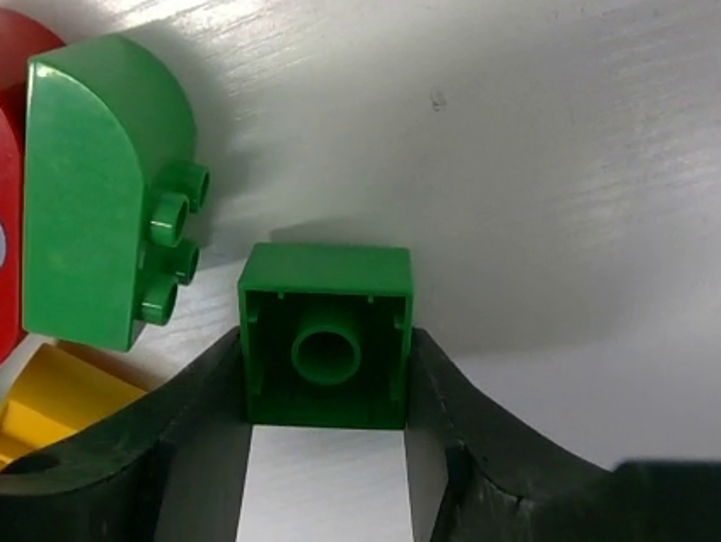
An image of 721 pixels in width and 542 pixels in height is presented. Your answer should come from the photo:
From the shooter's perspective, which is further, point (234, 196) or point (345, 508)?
point (345, 508)

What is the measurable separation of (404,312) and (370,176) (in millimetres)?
28

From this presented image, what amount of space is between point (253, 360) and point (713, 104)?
4.00 inches

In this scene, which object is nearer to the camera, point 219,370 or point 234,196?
point 219,370

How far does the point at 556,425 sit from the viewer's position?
159mm

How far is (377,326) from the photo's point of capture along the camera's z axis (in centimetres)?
13.9

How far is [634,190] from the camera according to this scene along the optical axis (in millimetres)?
134

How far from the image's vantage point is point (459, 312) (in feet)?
0.481

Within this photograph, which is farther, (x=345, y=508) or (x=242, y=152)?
(x=345, y=508)

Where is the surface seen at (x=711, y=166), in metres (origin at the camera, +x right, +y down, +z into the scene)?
(0.069, -0.021, 0.131)

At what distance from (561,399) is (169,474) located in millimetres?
103

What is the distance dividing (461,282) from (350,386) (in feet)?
0.106

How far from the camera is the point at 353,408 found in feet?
0.461

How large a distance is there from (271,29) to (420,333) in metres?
0.067

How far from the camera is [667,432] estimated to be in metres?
0.159

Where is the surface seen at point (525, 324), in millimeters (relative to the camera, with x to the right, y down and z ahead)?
(36, 12, 147)

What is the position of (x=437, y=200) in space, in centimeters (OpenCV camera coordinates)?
(1.5, -1.4, 13.6)

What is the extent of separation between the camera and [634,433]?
159mm

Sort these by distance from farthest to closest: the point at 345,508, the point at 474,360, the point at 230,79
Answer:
the point at 345,508 > the point at 474,360 > the point at 230,79

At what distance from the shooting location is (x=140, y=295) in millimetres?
114

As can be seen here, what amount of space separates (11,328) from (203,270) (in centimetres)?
4.1

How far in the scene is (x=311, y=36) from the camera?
4.83 inches

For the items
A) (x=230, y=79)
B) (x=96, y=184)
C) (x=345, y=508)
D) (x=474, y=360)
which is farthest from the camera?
(x=345, y=508)
